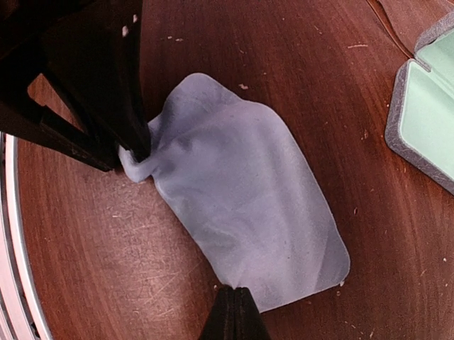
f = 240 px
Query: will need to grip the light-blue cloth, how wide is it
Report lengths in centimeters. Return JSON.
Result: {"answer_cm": 7.0}
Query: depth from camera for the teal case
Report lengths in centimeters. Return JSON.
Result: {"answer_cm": 12.5}
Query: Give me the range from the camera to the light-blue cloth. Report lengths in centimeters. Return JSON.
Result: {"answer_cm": 11.7}
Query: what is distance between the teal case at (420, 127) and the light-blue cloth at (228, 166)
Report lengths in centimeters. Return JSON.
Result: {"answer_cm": 13.1}
